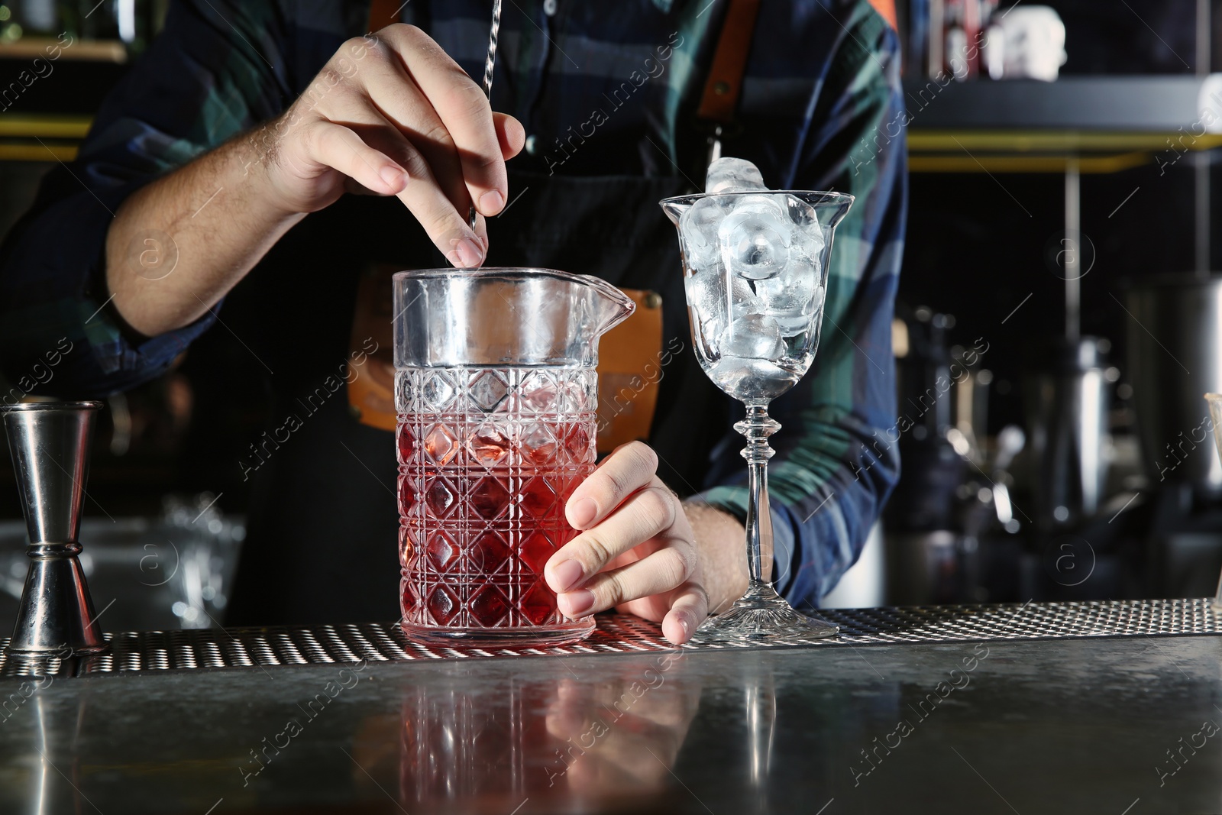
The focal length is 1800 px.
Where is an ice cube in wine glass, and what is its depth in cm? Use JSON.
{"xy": [754, 242], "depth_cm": 68.2}
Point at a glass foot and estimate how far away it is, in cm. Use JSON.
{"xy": [761, 621], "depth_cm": 70.7}
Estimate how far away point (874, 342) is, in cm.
103.0
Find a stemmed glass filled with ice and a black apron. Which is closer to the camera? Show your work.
Stemmed glass filled with ice: pixel (757, 341), depth ≈ 70.1 cm
Black apron: pixel (351, 457), depth ≈ 103.7 cm
Compare the depths: 70.1 < 103.7
Closer to the camera: stemmed glass filled with ice
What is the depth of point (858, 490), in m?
0.976
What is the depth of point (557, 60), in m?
1.036
